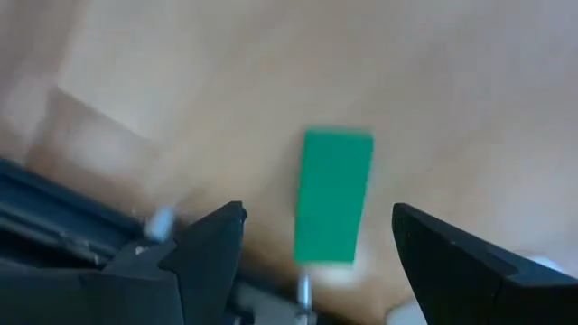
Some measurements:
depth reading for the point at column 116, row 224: 15.5 cm
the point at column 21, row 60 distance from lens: 10.7 cm
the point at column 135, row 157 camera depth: 13.6 cm
